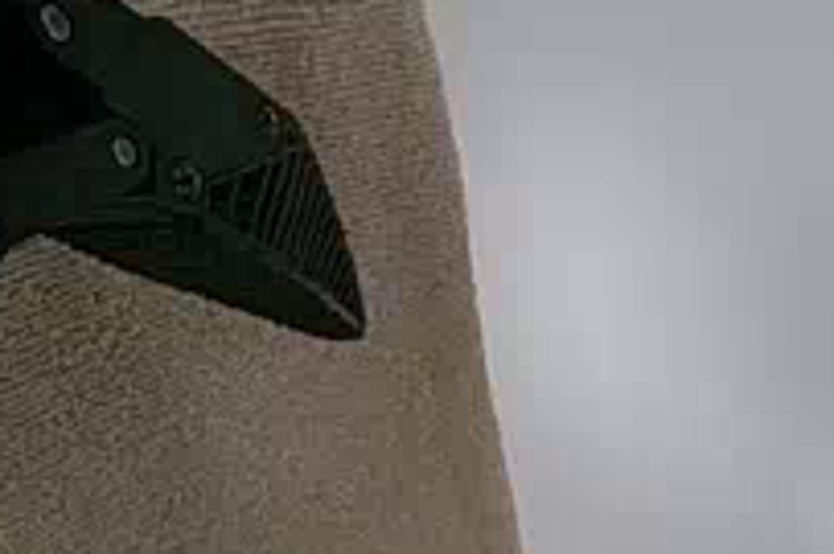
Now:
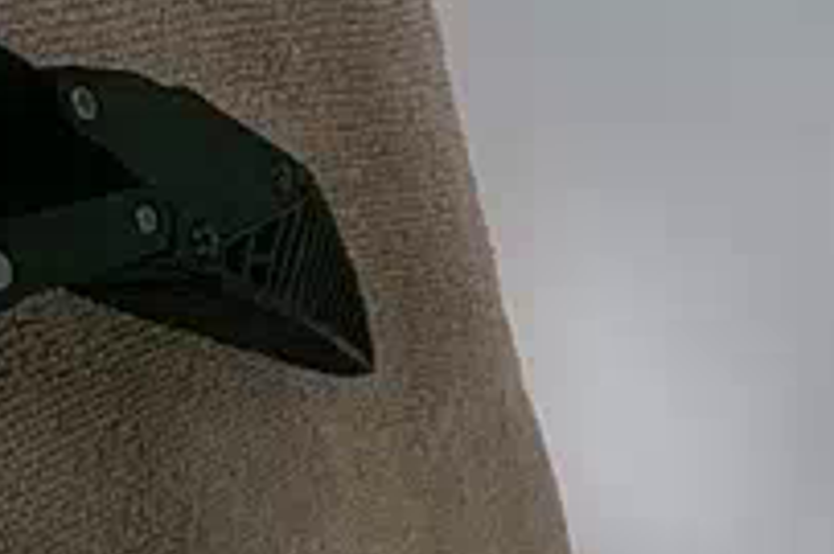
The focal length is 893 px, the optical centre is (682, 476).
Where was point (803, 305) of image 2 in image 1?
[748, 124]
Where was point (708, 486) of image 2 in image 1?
[641, 305]
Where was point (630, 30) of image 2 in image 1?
out of view
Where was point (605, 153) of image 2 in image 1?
out of view
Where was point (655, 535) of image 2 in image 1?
[582, 349]
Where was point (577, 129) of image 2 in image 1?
out of view
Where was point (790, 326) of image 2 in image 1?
[734, 144]
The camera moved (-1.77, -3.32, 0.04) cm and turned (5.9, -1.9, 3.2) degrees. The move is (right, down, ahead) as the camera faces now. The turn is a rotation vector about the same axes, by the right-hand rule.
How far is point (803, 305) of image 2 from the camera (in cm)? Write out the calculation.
In image 1: (748, 124)
Lens distortion: small
With the camera's turn undone = (748, 124) rotated by (-5.9, 1.9, -3.2) degrees = (758, 222)
Disparity in y = 222 - 305 = -83 px
Pixels from centre = 222 - 476 = -254 px
Depth = (focal length * move down - pixels from centre * move ahead) / disparity = (893 * (-3.32) - (-254) * 0.04) / (-83) = (-2964.76 - (-10.16)) / (-83) = -2954.6 / (-83) = 35.6 cm
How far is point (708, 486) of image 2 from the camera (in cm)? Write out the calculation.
In image 1: (641, 305)
Lens distortion: small
With the camera's turn undone = (641, 305) rotated by (-5.9, 1.9, -3.2) degrees = (664, 401)
Disparity in y = 401 - 486 = -85 px
Pixels from centre = 401 - 476 = -75 px
Depth = (focal length * move down - pixels from centre * move ahead) / disparity = (893 * (-3.32) - (-75) * 0.04) / (-85) = (-2964.76 - (-3)) / (-85) = -2961.76 / (-85) = 34.8 cm
